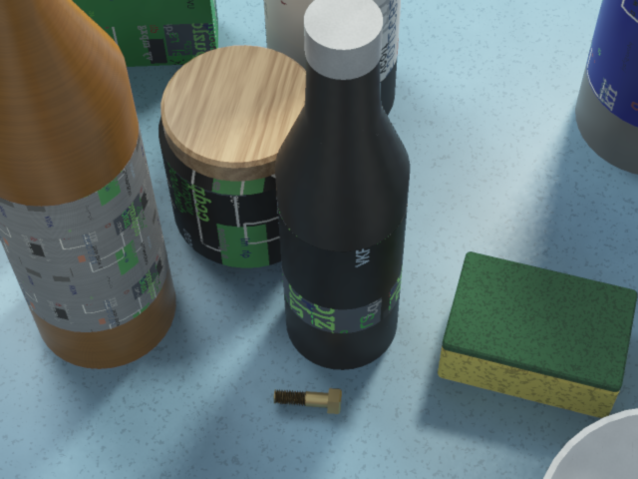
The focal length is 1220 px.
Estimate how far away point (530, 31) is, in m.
0.768
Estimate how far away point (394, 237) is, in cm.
55.4
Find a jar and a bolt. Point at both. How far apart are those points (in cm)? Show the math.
Jar: at (229, 150), depth ~ 60.1 cm
Bolt: at (311, 399), depth ~ 62.0 cm
Gap across the image ~ 13.1 cm
Depth gap = 62.0 - 60.1 = 1.9 cm
Straight-line distance = sqrt(gap across the image**2 + depth gap**2) = sqrt(13.1**2 + 1.9**2) = 13.2 cm
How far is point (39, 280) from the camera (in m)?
0.573
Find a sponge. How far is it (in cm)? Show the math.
Position in the image: (538, 334)
Opposite edges: (450, 312), (626, 356)
Size in pixels = sqrt((626 - 450)**2 + (356 - 312)**2) = 181 px
Actual size ~ 8.9 cm
Depth = focal length * actual size / size in pixels = 1220 * 8.9 / 181 = 60.0 cm
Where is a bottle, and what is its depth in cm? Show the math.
Position in the image: (342, 195)
Opposite edges: (276, 185), (408, 185)
Size in pixels = 408 - 276 = 132 px
Actual size ~ 5.7 cm
Depth = focal length * actual size / size in pixels = 1220 * 5.7 / 132 = 52.7 cm
